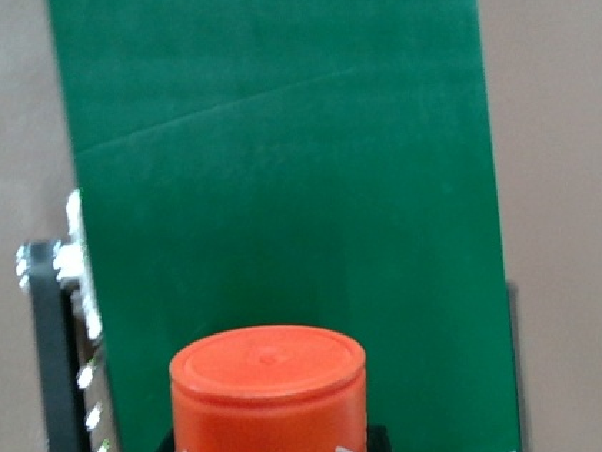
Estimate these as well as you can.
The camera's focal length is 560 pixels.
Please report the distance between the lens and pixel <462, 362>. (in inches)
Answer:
8.2 inches
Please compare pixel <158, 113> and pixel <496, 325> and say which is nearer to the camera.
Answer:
pixel <158, 113>
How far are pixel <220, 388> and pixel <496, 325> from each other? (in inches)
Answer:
5.5 inches
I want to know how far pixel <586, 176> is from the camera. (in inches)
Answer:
12.0 inches
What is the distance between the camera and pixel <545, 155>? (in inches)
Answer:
11.7 inches
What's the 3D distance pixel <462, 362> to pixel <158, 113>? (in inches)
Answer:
5.6 inches
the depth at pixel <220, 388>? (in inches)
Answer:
4.2 inches
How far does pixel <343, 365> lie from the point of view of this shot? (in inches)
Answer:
4.7 inches
